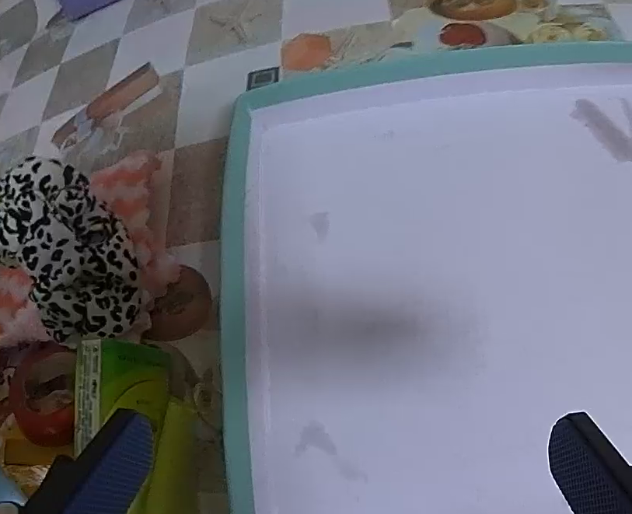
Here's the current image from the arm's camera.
Identify whichever of point (222, 484) and point (5, 162) lies farther from the camera. Answer: Point (5, 162)
camera to point (3, 356) distance pls Answer: About 22.2 centimeters
So how far away from us is point (395, 101) in this picture? Answer: About 22.6 centimeters
Distance from point (601, 257) to point (222, 484)? Answer: About 19.5 centimeters
Need depth of point (499, 418) from the camera. Answer: About 17.2 centimeters
How far away does point (391, 350) sit from the point where this was shot? Answer: About 19.2 centimeters
Tell me the distance from the camera to point (601, 257). Answer: About 17.9 centimeters
